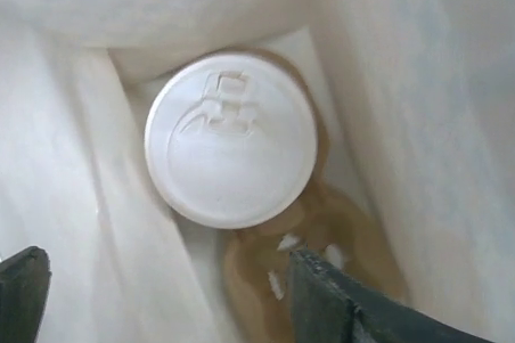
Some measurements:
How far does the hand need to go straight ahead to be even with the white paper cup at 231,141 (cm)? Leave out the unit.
10.3
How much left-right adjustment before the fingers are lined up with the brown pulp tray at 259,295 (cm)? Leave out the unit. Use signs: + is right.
5.1
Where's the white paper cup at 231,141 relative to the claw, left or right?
right
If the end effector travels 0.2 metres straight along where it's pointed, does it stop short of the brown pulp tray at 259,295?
No.
